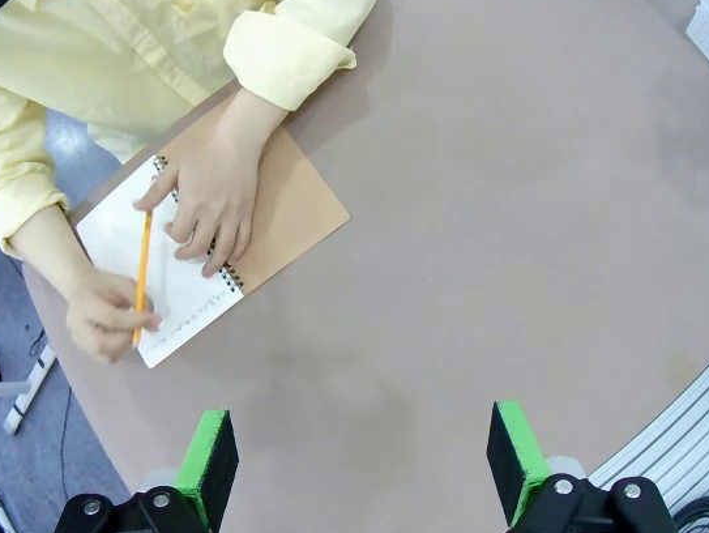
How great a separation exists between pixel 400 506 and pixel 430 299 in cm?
21.7

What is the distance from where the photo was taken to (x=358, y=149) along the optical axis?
49.6cm

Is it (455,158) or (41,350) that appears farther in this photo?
(41,350)

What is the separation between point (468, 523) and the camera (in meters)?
0.434

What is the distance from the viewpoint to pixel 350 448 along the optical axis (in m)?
0.459

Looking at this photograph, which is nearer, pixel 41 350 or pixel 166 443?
pixel 166 443

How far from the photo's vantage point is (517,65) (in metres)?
0.487

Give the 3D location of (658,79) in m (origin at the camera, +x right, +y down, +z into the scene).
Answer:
(0.375, -0.229, 0.464)

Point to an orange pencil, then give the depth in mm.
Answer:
(142, 263), 473 mm

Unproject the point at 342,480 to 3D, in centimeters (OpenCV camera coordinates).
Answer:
(-1.1, 22.1, 45.6)

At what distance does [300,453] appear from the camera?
46.4 cm

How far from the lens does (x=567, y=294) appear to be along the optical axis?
45.2 centimetres

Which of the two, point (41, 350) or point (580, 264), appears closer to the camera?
point (580, 264)

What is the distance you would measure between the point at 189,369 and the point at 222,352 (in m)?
0.045

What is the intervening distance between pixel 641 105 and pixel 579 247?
19.9 cm

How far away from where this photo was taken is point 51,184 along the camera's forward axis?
509 mm

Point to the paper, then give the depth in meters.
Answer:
(187,319), 0.494 meters

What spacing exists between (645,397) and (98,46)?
0.705m

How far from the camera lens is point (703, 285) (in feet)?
1.415

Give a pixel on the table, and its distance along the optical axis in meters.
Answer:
[508,212], 0.469 meters
